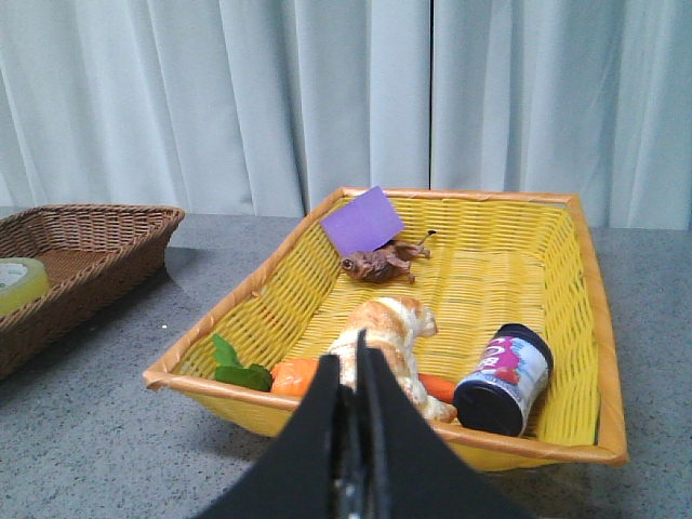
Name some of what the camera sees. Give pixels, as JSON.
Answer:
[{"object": "yellow basket", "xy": [540, 434]}]

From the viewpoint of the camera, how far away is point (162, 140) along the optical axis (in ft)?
2.750

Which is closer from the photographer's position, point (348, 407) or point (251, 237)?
point (348, 407)

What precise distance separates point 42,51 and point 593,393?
884 millimetres

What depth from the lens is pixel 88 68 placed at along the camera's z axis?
83.7cm

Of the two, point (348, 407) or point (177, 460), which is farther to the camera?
point (177, 460)

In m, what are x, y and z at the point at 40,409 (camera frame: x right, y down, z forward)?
(-0.241, 0.129, 0.429)

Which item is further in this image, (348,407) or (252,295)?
(252,295)

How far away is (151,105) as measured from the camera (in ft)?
2.671

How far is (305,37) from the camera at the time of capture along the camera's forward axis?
70.7 cm

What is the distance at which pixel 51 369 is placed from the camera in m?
0.482

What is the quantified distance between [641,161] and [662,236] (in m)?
0.098

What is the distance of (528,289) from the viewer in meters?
0.538

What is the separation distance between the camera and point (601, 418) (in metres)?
0.298

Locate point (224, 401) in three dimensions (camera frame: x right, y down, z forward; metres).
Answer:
(-0.075, 0.097, 0.337)

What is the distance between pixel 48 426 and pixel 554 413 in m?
0.369

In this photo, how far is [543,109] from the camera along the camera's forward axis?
682 mm

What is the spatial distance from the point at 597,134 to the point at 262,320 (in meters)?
0.499
